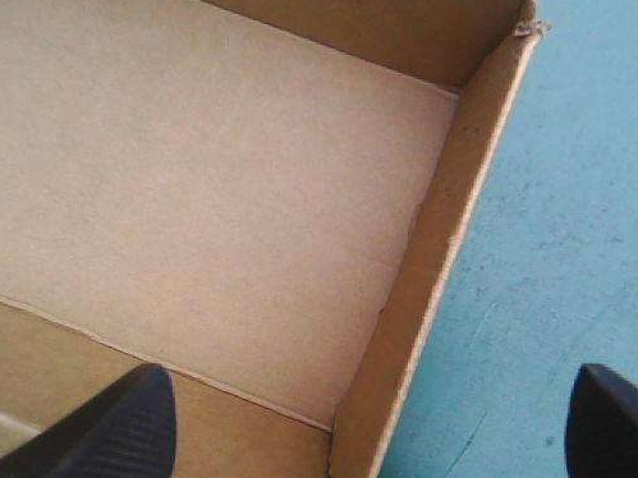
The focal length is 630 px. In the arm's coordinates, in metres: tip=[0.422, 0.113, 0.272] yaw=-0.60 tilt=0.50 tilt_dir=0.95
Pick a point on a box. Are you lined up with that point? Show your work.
Box: pixel (223, 164)
Where the gripper would land: (358, 363)
Gap right in the picture ≈ -0.070 m
Gap up in the picture ≈ 0.097 m
Picture right, in the arm's axes = (cos(yaw), sin(yaw)) = (cos(-0.60), sin(-0.60)) = (0.825, -0.565)
Picture up, in the arm's axes = (-sin(yaw), cos(yaw)) = (0.565, 0.825)
Move = gap right × picture right + gap up × picture up = -0.070 × (0.825, -0.565) + 0.097 × (0.565, 0.825) = (-0.003, 0.120) m
Goal = tip + move = (0.422, 0.113) + (-0.003, 0.120) = (0.419, 0.233) m
Distance to move = √((-0.003)² + 0.120²) = 0.120 m
Lined up (within 0.02 m)? 0.120 ≥ 0.02, so no
